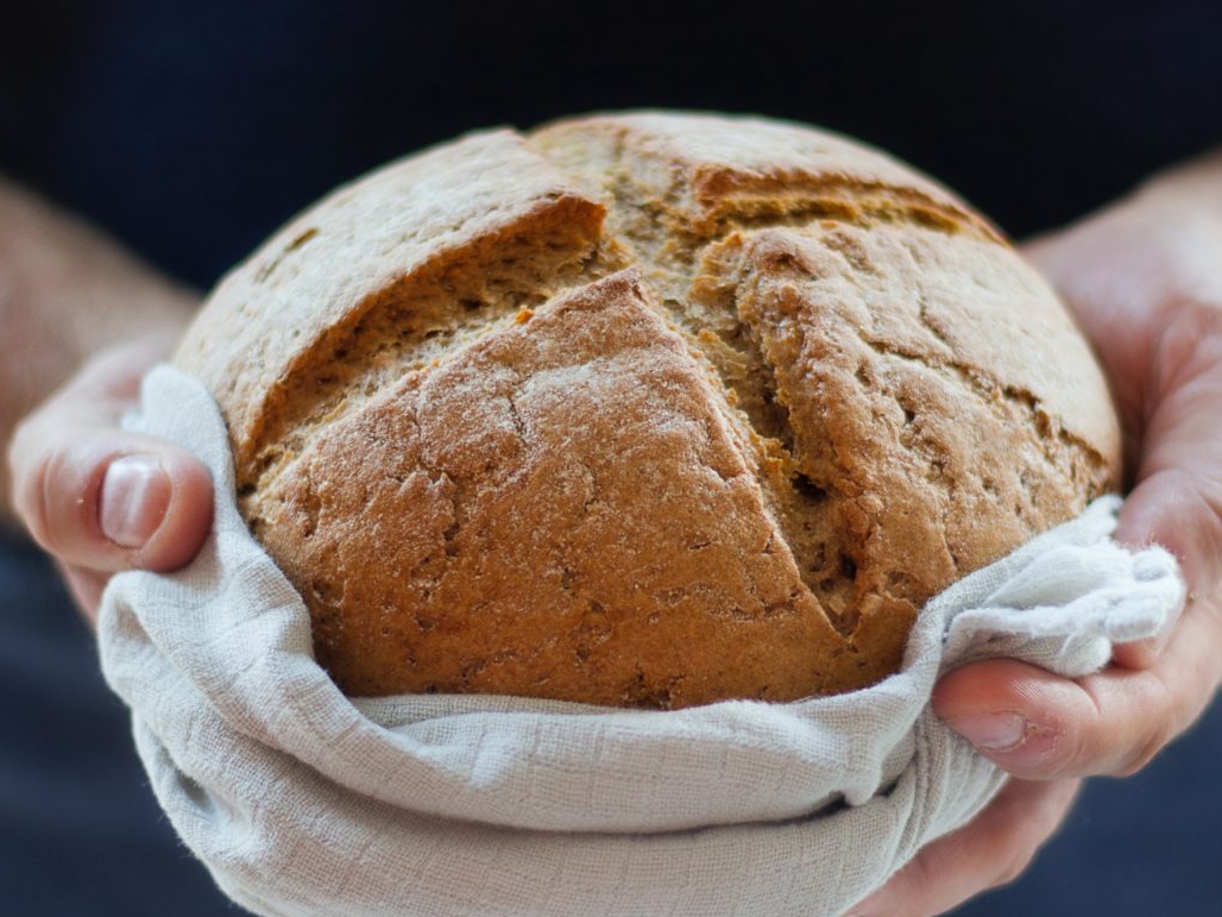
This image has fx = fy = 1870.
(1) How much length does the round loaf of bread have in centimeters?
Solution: 19.5 centimetres
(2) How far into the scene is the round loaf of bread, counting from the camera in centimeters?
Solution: 39.8 centimetres
